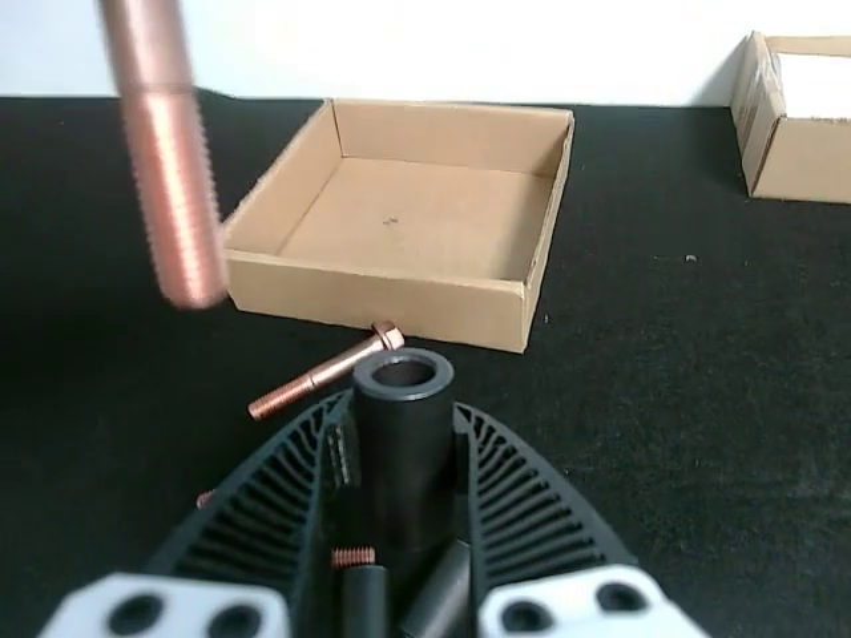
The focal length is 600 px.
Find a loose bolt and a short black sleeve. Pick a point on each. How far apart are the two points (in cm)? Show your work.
Loose bolt: pixel (321, 376), depth: about 27.8 cm
Short black sleeve: pixel (402, 465), depth: about 11.7 cm
Offset in the image plane: about 4.8 cm
Depth offset = 27.8 - 11.7 = 16.1 cm
Straight-line distance = sqrt(offset in the image plane^2 + depth offset^2) = sqrt(4.8^2 + 16.1^2) = 16.8 cm
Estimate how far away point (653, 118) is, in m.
0.423
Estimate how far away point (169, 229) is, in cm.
8.1
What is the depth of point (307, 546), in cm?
8.8
